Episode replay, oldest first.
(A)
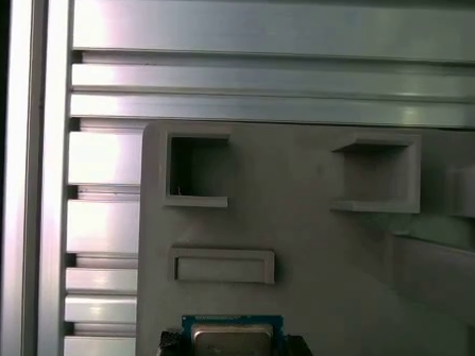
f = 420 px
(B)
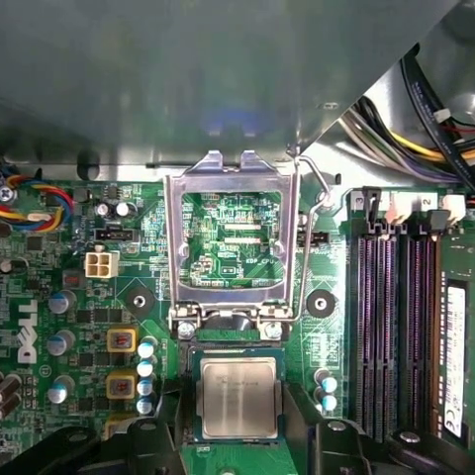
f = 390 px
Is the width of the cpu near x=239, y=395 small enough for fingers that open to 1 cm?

No.

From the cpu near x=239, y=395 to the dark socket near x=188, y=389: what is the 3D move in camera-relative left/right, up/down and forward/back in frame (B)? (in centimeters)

left: 2.0, up: 0.2, forward: 0.0

